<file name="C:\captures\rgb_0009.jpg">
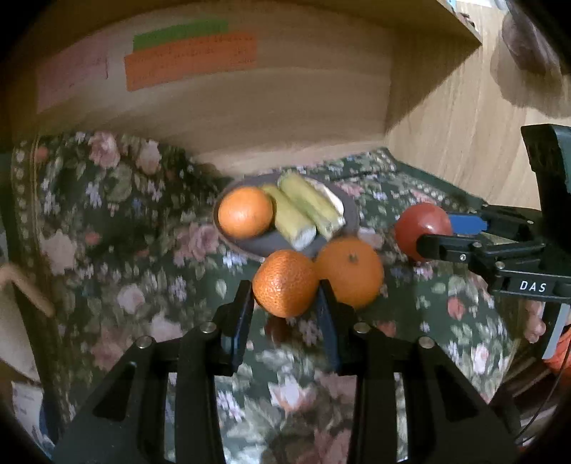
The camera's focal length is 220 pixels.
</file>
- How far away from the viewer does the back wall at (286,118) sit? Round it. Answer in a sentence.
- The back wall at (286,118) is at a depth of 36 cm.
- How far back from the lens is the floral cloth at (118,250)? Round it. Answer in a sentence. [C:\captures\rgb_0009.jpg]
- The estimated depth of the floral cloth at (118,250) from the camera is 22 cm.
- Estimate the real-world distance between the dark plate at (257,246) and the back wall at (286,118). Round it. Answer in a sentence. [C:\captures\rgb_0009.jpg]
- In the real scene, the dark plate at (257,246) and the back wall at (286,118) are separated by 24 cm, point to point.
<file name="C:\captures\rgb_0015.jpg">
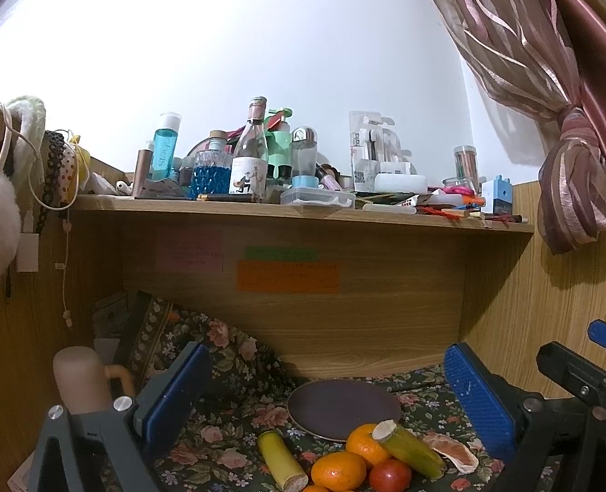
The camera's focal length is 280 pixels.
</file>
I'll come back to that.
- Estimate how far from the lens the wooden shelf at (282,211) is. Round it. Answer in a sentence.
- From the lens, the wooden shelf at (282,211) is about 33 cm away.
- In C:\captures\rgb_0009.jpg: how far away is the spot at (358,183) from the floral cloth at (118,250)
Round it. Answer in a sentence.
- The vector from the floral cloth at (118,250) to the spot at (358,183) has a length of 40 cm.
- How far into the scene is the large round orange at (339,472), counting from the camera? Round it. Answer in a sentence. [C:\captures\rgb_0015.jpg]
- The large round orange at (339,472) sits 23 cm from the camera.
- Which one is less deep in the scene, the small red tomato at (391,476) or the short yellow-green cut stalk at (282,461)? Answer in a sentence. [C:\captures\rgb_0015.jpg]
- Comparing the small red tomato at (391,476) and the short yellow-green cut stalk at (282,461), the smaller distance from the camera belongs to the small red tomato.
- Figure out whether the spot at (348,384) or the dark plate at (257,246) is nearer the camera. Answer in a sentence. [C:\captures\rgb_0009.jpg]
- From the camera's viewpoint, the closer of the dark plate at (257,246) and the spot at (348,384) is the spot at (348,384).
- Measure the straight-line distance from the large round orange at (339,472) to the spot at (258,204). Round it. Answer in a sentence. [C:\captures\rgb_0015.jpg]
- A string stretched from the large round orange at (339,472) to the spot at (258,204) would measure 32 cm.
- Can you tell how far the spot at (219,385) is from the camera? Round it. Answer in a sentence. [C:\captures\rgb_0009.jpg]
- The range from the camera to the spot at (219,385) is 13 cm.
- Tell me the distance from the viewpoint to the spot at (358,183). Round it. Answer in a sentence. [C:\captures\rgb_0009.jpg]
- By my estimate, the spot at (358,183) is 38 cm from the camera.
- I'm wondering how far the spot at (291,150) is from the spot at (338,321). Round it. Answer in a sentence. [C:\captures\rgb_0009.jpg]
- The distance of the spot at (338,321) from the spot at (291,150) is about 37 cm.
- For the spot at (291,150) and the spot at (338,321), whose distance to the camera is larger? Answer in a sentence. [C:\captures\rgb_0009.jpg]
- Between the spot at (291,150) and the spot at (338,321), the object deeper in the scene is the spot at (291,150).
